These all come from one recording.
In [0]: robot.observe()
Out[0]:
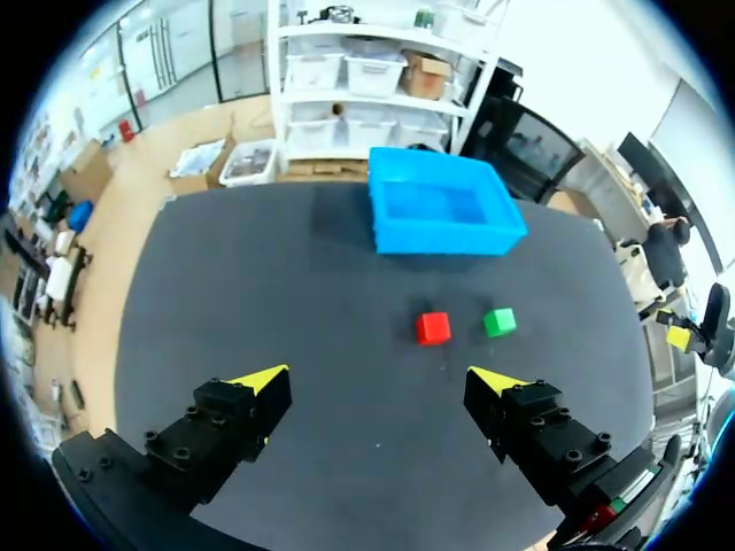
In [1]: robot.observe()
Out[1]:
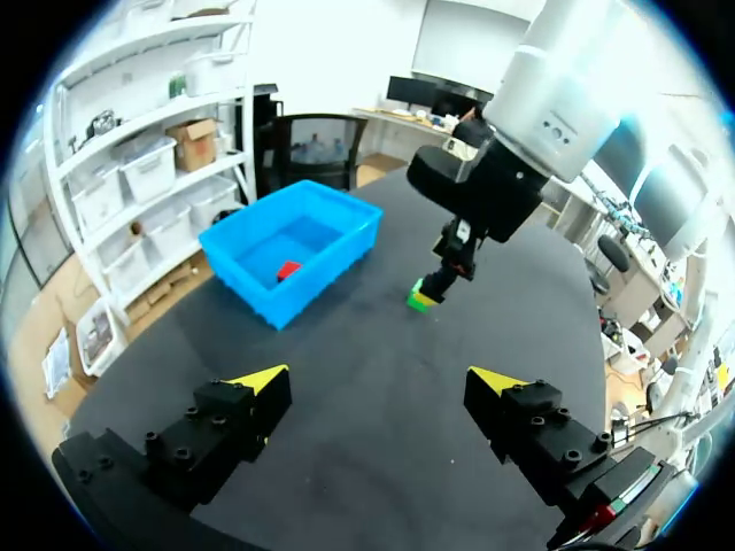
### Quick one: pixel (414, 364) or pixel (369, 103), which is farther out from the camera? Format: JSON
{"value": "pixel (369, 103)"}

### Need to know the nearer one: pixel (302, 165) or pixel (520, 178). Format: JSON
{"value": "pixel (520, 178)"}

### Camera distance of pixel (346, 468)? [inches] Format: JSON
{"value_in": 7.0}

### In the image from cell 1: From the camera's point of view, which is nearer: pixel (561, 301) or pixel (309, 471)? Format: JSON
{"value": "pixel (309, 471)"}

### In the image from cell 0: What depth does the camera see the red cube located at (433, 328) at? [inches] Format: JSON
{"value_in": 10.5}

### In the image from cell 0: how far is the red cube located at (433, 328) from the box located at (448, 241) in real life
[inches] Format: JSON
{"value_in": 5.0}

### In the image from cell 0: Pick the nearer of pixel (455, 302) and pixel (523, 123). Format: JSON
{"value": "pixel (455, 302)"}

